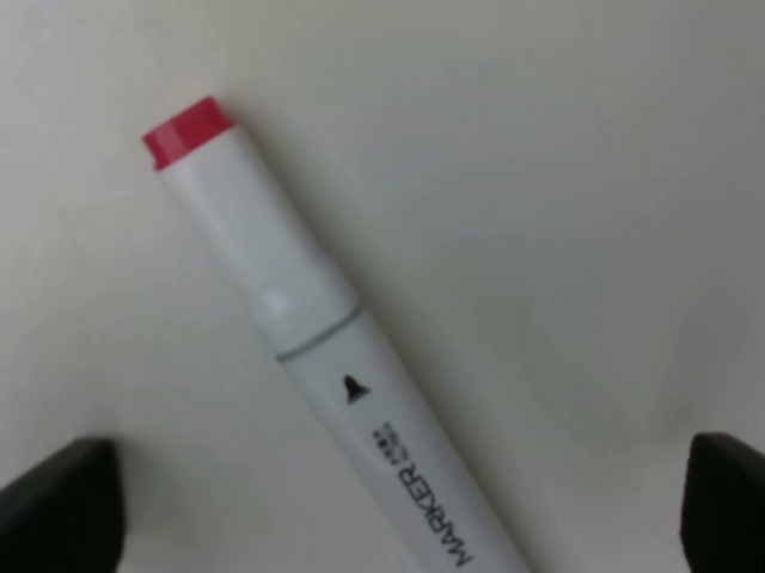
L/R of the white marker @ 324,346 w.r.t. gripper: Left
